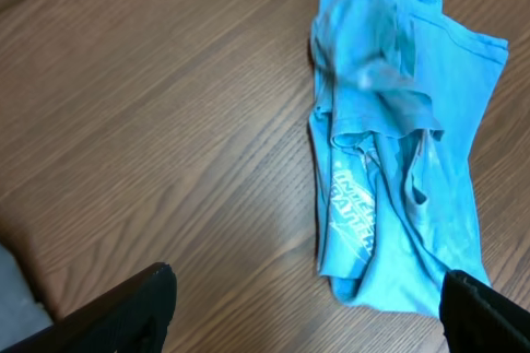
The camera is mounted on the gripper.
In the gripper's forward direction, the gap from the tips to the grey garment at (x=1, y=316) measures 118 mm.
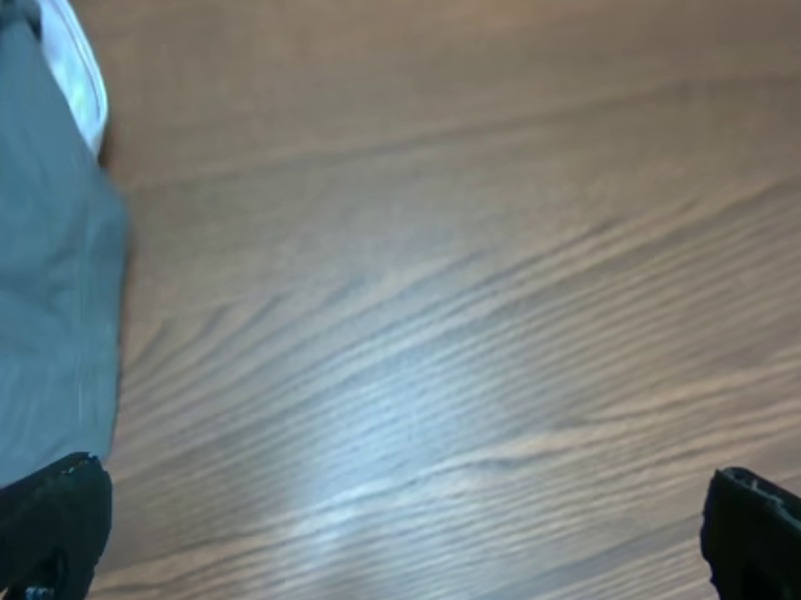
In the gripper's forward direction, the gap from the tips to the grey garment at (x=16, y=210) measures 197 mm.
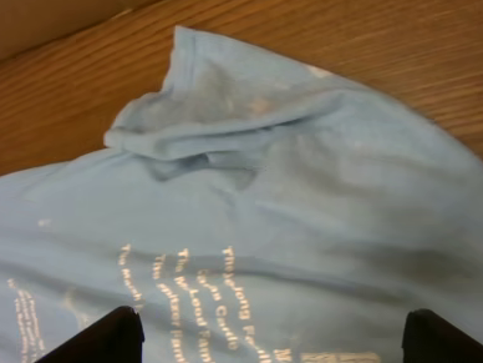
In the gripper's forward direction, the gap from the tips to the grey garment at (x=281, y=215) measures 191 mm.
